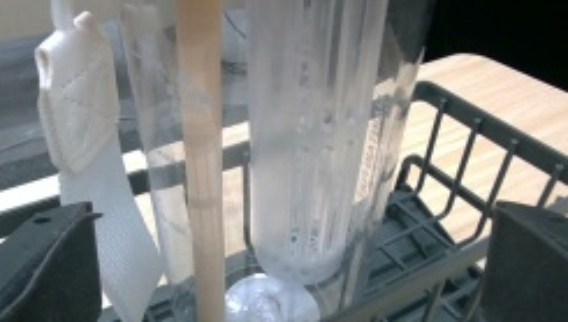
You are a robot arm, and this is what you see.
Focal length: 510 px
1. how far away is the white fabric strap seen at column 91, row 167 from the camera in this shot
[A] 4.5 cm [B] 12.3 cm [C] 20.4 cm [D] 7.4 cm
B
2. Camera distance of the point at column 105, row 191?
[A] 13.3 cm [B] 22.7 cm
A
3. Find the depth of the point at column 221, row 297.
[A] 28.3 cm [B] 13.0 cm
B
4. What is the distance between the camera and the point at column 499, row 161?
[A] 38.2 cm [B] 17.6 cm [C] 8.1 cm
A
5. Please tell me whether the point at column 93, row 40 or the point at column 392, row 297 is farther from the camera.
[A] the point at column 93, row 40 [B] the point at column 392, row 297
B
